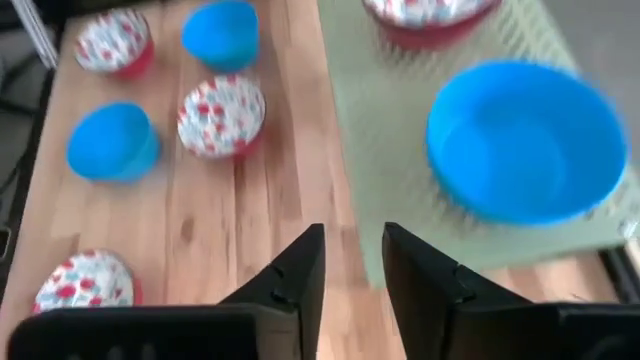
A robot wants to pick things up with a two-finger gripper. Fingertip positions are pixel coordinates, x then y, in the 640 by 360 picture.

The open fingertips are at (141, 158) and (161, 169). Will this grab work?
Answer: Yes

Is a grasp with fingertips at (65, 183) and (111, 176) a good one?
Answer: No

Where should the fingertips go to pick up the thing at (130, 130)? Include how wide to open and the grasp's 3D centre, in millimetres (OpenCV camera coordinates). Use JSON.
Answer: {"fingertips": [[137, 141], [168, 116]], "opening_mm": 57, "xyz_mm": [-249, -74, 467]}

